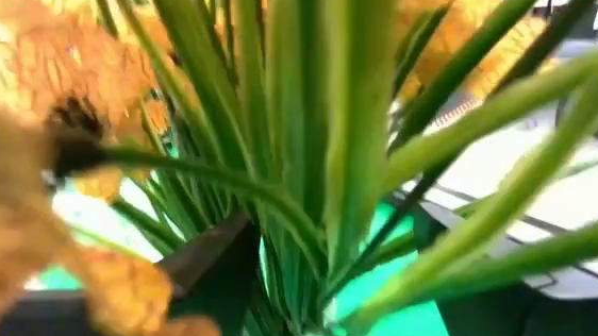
Input: Depth estimate for pixel [428, 325], please.
(1) 61 cm
(2) 29 cm
Output: (2)
Input: From this vantage point, how far off is pixel [459, 307]?
(1) 8 cm
(2) 28 cm
(3) 51 cm
(4) 15 cm
Output: (1)
Input: Depth to pixel [216, 331], please.
(1) 7 cm
(2) 11 cm
(3) 4 cm
(4) 2 cm
Output: (1)
Input: Tell me the distance from the viewpoint to pixel [586, 334].
(1) 5 cm
(2) 21 cm
(3) 45 cm
(4) 10 cm
Output: (1)
Input: checking depth order, pixel [437, 236] or pixel [214, 333] nearer the camera?
(1) pixel [214, 333]
(2) pixel [437, 236]
Output: (1)
Input: So how far away from us is pixel [514, 280] in this picture?
(1) 9 cm
(2) 12 cm
(3) 18 cm
(4) 6 cm
Output: (4)
